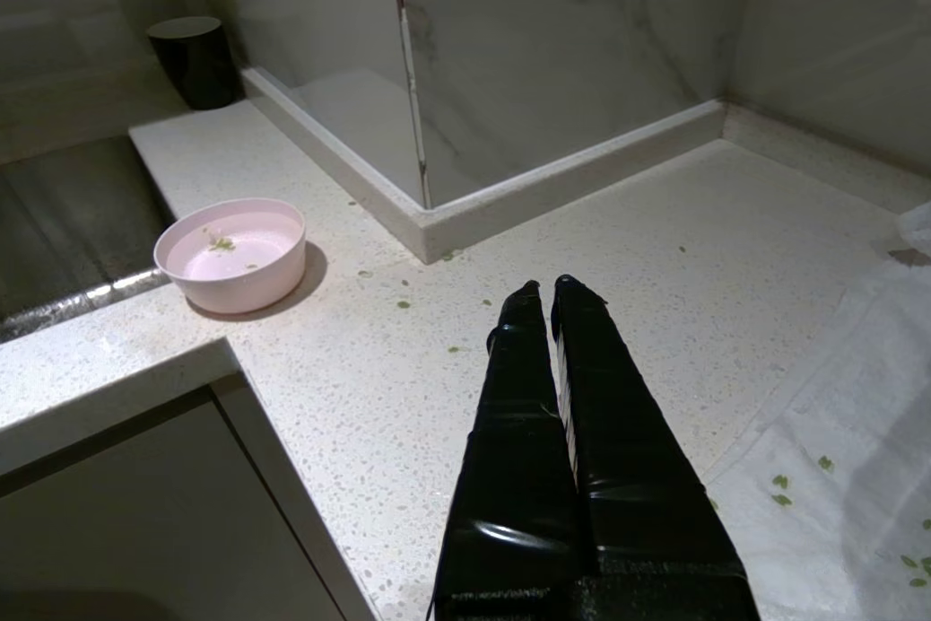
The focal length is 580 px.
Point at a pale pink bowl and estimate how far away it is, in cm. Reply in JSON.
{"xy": [231, 249], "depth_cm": 54.2}
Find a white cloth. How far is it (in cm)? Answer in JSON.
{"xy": [877, 406], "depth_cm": 39.0}
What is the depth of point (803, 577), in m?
0.309
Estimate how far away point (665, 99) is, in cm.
62.4
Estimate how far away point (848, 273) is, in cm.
50.0
